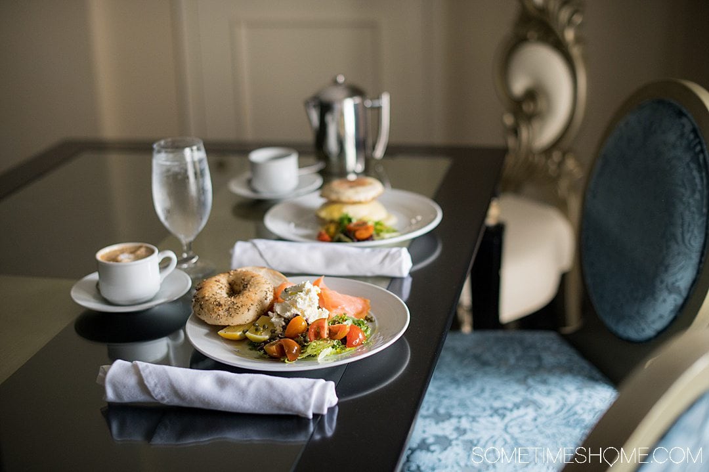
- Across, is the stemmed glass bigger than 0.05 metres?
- yes
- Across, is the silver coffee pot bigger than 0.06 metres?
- yes
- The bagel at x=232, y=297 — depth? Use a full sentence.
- Measured from the camera, the bagel at x=232, y=297 is 1.50 metres away.
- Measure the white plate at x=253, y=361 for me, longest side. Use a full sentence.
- The actual length of the white plate at x=253, y=361 is close to 0.25 metres.
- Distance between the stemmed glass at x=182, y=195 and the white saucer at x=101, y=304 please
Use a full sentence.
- Measured point to point, the stemmed glass at x=182, y=195 and the white saucer at x=101, y=304 are 0.21 metres apart.
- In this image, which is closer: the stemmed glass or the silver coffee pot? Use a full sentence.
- Of the stemmed glass and the silver coffee pot, the shallower in depth is the stemmed glass.
